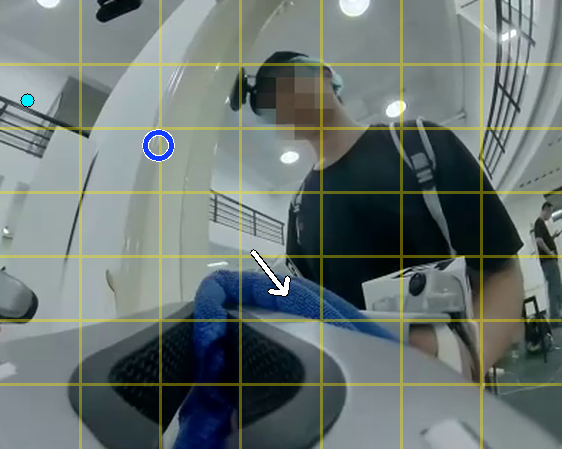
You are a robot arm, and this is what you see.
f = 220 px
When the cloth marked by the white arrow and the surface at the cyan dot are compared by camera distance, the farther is the surface at the cyan dot.
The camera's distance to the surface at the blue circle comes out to 0.16 metres.
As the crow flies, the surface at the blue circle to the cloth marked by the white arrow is 0.16 metres.
